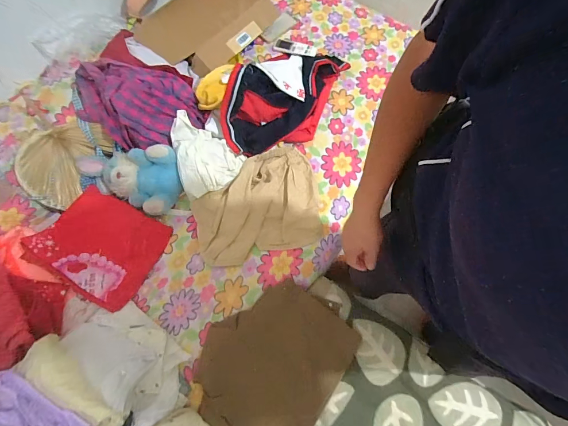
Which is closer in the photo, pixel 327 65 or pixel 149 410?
pixel 149 410

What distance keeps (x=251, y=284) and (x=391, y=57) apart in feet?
3.072

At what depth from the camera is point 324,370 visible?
817 mm

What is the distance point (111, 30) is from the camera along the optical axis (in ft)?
3.715

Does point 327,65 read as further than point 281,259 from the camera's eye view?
Yes

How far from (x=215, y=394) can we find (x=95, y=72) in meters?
0.971

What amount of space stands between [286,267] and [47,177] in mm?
749

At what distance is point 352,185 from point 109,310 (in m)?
0.773

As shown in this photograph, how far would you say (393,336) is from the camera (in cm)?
84.5

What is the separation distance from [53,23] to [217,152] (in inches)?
29.27

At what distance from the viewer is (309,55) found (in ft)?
3.786

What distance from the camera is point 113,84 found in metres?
0.940

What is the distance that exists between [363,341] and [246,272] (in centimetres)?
36.4

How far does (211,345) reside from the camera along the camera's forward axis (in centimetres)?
82.9

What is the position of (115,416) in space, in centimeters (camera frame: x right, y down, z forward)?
(-34.9, 42.1, 66.3)

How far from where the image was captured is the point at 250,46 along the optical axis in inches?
45.34

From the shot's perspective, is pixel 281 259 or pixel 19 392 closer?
pixel 19 392

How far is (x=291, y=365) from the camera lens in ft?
2.689

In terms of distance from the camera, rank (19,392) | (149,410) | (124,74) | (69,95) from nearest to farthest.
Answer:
(19,392)
(149,410)
(124,74)
(69,95)

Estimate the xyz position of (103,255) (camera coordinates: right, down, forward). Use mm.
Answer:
(-524, 124, 928)

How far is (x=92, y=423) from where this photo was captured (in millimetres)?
636

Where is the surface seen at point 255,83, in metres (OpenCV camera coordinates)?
(-0.087, -0.391, 0.967)

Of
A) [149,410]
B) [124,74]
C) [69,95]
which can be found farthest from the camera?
[69,95]
